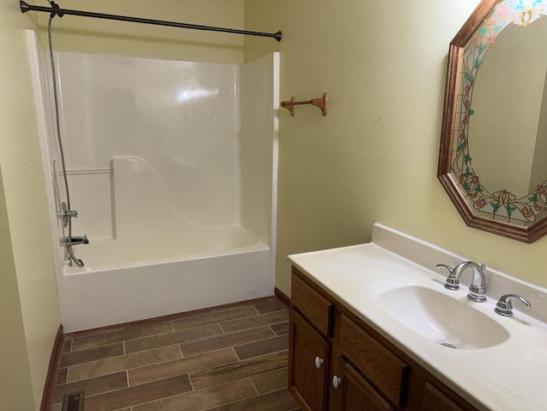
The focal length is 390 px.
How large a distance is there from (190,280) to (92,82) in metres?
1.67

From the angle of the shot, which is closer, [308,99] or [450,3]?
[450,3]

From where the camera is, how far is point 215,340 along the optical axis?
2.51 metres

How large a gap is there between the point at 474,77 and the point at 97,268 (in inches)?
93.5

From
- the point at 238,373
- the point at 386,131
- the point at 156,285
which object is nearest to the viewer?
the point at 386,131

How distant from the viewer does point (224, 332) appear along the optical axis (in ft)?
8.53

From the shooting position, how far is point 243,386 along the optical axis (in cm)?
208

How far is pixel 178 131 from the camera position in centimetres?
331

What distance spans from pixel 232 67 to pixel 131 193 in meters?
1.37

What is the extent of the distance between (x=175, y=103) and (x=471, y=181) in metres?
2.51

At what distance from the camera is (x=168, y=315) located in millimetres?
2776

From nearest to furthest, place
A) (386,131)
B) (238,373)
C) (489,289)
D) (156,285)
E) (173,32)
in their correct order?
(489,289)
(386,131)
(238,373)
(156,285)
(173,32)

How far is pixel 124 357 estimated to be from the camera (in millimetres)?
2313

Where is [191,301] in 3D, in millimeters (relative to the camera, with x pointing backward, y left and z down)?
(-2827, 589, 691)

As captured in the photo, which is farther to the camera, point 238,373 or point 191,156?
point 191,156

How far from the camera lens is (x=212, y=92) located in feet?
11.1

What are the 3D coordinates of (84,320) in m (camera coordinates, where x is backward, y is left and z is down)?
(-2.57, 1.24, 0.75)

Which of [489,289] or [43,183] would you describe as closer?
[489,289]

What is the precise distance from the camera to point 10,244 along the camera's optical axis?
1.50 metres

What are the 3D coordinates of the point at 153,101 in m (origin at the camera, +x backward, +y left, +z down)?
(-3.19, 0.98, -0.85)

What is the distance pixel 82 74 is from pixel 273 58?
4.73ft

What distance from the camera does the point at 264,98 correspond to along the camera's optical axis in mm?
2971

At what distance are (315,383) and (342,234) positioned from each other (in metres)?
0.85
